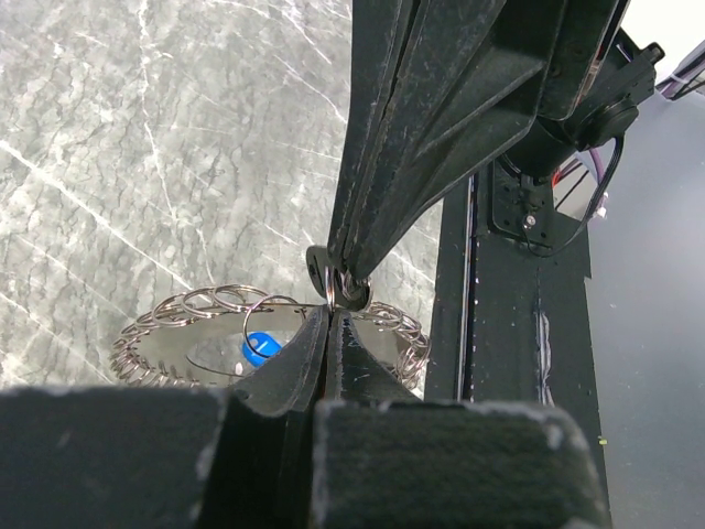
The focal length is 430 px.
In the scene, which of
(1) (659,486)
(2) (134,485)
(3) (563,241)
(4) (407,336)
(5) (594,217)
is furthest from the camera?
(5) (594,217)

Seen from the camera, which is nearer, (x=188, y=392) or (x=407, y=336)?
(x=188, y=392)

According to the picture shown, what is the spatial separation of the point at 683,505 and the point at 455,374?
208 mm

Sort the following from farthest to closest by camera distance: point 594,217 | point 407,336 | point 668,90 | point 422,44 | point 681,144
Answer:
point 668,90 → point 681,144 → point 594,217 → point 407,336 → point 422,44

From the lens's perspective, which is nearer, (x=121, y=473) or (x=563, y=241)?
(x=121, y=473)

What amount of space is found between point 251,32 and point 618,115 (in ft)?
1.125

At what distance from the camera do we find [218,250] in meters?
0.319

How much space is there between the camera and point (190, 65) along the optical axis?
38.8cm

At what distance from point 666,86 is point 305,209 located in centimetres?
59.5

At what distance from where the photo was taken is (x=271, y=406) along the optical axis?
0.230ft

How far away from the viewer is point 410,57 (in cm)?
9.6

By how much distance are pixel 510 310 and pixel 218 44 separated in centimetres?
36.5

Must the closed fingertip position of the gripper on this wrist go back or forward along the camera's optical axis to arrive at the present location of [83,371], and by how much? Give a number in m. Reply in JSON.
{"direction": "forward", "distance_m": 0.111}

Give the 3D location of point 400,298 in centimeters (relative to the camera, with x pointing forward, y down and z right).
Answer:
(34.7, 2.5, 4.0)

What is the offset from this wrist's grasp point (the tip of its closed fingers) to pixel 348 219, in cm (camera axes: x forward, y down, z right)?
(-3.4, -3.0, 0.5)

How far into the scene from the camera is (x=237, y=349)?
293 millimetres

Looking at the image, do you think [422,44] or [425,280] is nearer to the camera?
[422,44]

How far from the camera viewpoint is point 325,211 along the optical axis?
0.362 metres

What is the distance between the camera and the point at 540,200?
0.423m

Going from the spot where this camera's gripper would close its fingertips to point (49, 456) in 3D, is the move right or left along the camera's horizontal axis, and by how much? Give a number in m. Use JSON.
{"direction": "left", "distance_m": 0.016}

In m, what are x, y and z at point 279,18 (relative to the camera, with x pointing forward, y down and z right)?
(0.451, -0.262, -0.076)

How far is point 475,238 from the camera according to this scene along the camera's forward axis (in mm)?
396

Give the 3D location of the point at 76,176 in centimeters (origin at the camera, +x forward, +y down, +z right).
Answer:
(31.2, -6.6, -20.1)

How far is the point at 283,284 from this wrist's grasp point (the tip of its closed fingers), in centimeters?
17.9

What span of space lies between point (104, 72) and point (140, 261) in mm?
181

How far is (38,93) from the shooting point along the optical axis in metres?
0.332

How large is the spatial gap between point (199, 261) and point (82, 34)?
23.9 cm
